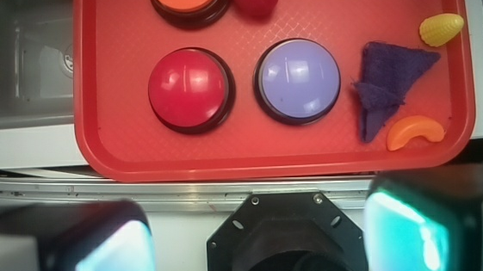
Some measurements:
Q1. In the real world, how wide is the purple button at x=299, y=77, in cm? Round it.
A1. 8cm

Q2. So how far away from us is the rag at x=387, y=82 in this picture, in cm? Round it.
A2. 28cm

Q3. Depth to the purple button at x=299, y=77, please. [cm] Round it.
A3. 27cm

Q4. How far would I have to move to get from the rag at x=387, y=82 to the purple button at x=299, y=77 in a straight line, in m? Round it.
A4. 0.09m

